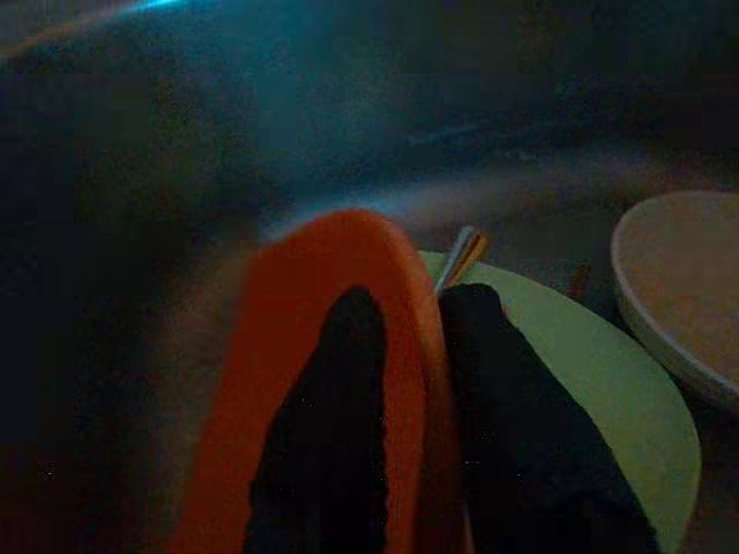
From this vantage point, how far off is the beige bowl seen at 680,289 in cm? Leave out the unit. 27.1
The spot at 699,469 and the spot at 255,215: how much farther off is the second one in cm? Leave out the unit. 9.2
How far is the spot at 295,429 from me, looking through this camera in cm? Leave out the unit. 6.7
What is the depth value of the spot at 564,157 in cm? Leave out the unit. 33.1
Distance between the spot at 295,429 and the beige bowl seen at 680,289 please
Report lengths in cm. Leave out the unit. 27.9
Looking at this photo, what's the depth of the spot at 681,525 in cm? Leave out the unit. 19.8
